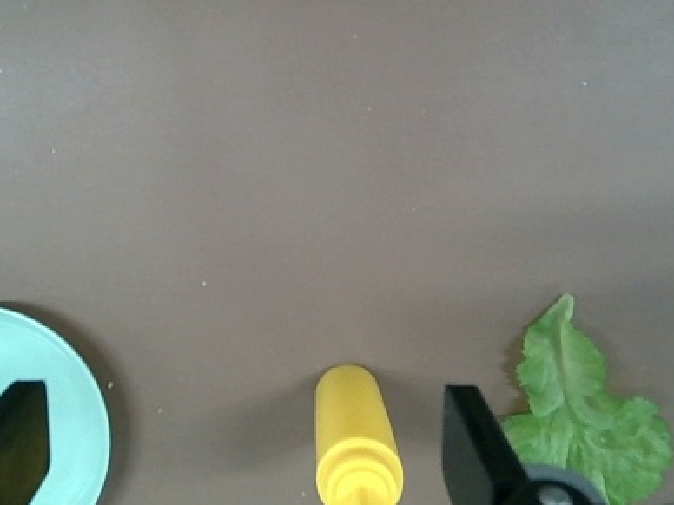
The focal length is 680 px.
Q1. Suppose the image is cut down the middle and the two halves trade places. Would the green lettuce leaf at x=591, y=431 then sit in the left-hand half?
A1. Yes

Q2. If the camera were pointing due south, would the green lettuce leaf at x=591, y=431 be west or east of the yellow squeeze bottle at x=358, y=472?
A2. West

